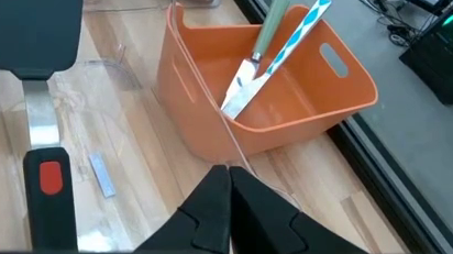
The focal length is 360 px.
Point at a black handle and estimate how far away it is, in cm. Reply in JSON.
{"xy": [46, 161], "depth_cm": 21.5}
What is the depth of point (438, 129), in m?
2.198
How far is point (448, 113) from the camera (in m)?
2.361
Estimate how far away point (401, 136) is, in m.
2.010
